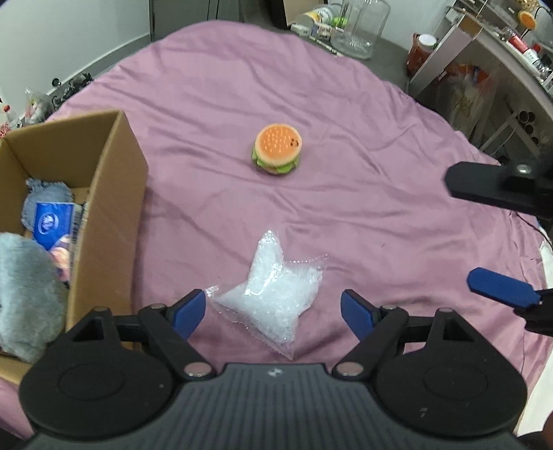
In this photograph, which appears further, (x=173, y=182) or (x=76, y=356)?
(x=173, y=182)

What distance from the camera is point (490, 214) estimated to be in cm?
31.8

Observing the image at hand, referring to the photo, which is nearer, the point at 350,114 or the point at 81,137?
the point at 81,137

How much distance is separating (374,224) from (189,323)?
21.0cm

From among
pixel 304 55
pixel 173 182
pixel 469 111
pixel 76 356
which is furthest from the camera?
pixel 469 111

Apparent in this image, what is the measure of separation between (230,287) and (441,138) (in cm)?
40.0

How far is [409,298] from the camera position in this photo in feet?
0.720

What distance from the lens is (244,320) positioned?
18.5cm

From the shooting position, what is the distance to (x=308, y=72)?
1.220 feet

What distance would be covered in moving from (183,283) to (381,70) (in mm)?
635

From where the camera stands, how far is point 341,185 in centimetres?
27.5

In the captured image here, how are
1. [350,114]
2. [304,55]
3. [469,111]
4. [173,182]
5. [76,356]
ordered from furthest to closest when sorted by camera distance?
[469,111] > [304,55] > [350,114] > [173,182] > [76,356]

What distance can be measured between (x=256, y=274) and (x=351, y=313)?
0.283 ft

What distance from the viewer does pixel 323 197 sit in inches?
10.33

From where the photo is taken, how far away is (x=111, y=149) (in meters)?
0.146

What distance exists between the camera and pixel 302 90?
1.139ft

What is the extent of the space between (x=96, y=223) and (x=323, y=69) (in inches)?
16.53

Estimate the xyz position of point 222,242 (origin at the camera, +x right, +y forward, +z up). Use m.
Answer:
(-0.047, 0.224, -0.016)

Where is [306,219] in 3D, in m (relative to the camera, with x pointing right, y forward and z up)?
(0.028, 0.245, 0.005)

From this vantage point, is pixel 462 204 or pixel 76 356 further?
pixel 462 204

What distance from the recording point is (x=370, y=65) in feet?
1.699

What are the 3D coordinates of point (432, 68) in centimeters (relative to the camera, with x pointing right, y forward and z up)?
(36.4, 44.3, 36.8)

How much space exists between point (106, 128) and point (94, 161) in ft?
0.157
